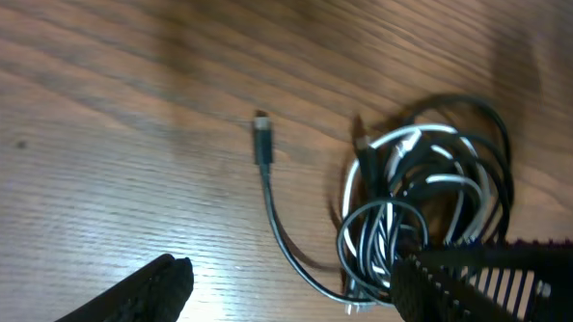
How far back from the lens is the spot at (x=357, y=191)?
8.3 inches
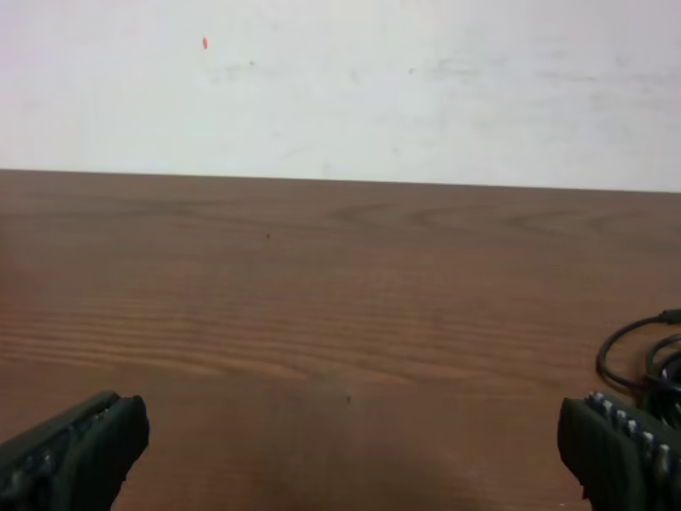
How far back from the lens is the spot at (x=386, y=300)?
15.8 inches
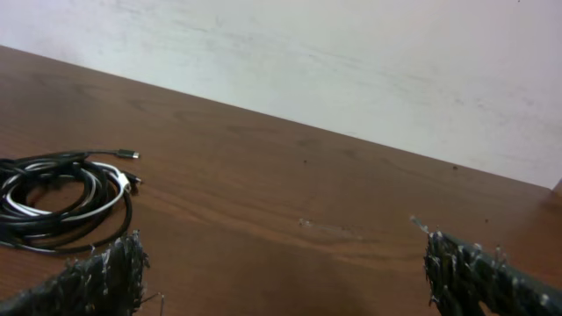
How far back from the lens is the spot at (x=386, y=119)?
23.0 inches
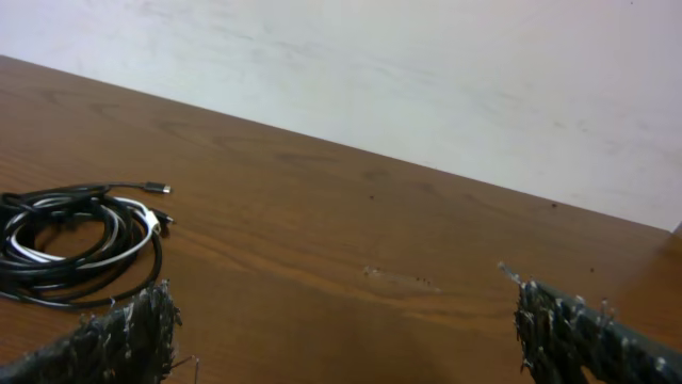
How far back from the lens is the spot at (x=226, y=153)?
19.7 inches
